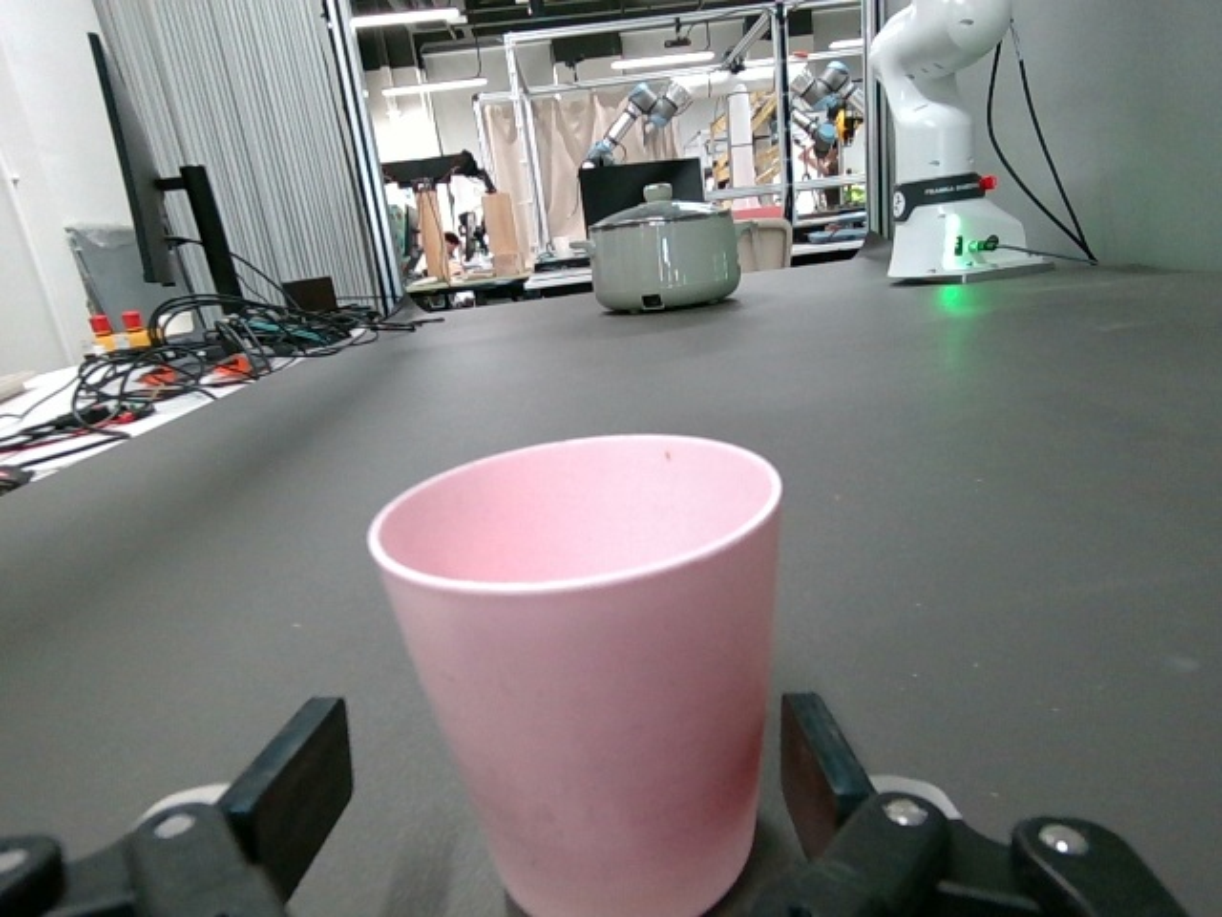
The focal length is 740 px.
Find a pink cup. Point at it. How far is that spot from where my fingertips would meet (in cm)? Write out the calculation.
Where the fingertips would meet: pixel (571, 746), depth ≈ 16.4 cm
Pink cup: pixel (583, 583), depth ≈ 10.2 cm
Forward = object depth - fingertip depth = 10.2 - 16.4 = -6.2 cm
Right of the fingertips ≈ 0.6 cm
Down from the fingertips ≈ -4.6 cm
Straight-line distance = √(forward² + right² + down²) = √((-6.2)² + 0.6² + (-4.6)²) = 7.7 cm
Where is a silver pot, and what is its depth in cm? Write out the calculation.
Position in the image: (663, 253)
Opposite edges: (590, 255), (736, 237)
Size in the image = √((736 - 590)² + (255 - 237)²) = 147 px
Real size ≈ 23.5 cm
Distance from the camera = focal length · real size / size in the image = 740 · 23.5 / 147 = 118.3 cm
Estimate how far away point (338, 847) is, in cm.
16.9
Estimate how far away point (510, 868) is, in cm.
14.0
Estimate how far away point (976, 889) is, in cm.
9.8
